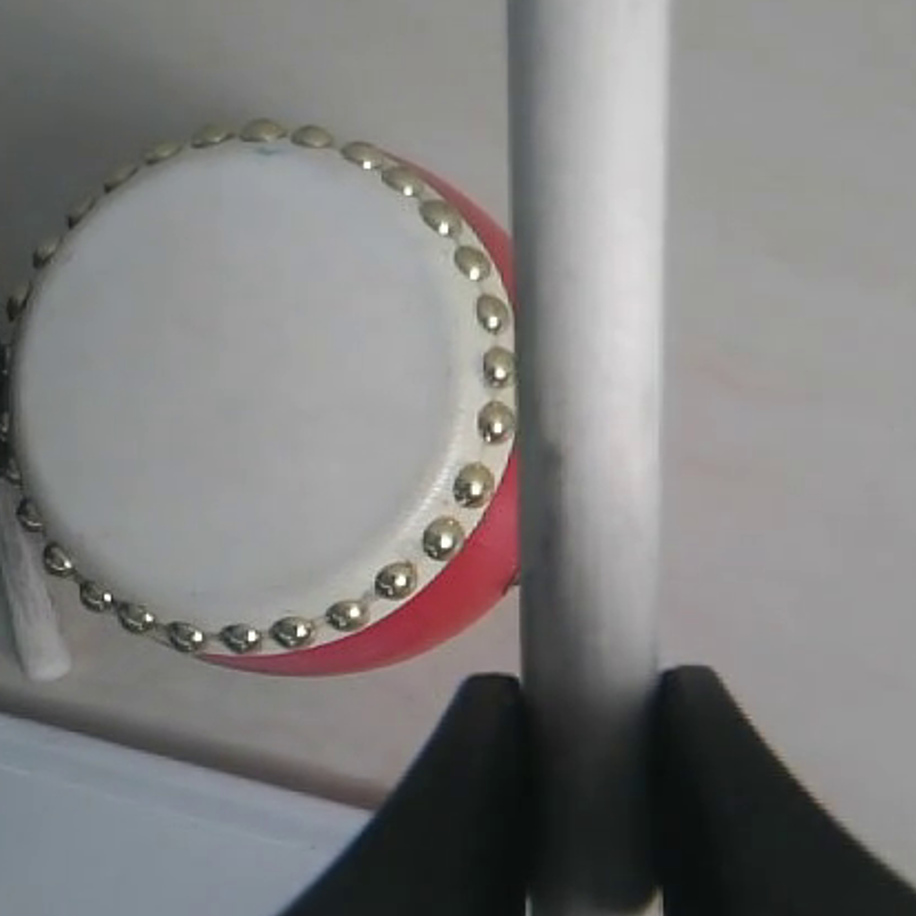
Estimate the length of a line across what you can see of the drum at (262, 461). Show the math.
Physical span ≈ 12.5 cm
Edges: (262, 120), (262, 670)
Span in pixels = 670 - 120 = 550 px
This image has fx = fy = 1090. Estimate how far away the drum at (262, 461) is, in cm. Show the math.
Distance = focal length * physical span / span in pixels = 1090 * 12.5 / 550 = 24.8 cm
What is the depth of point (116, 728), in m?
0.344
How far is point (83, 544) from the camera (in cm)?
24.2
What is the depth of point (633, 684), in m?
0.105
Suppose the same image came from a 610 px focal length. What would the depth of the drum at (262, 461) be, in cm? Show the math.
Distance = focal length * physical span / span in pixels = 610 * 12.5 / 550 = 13.9 cm
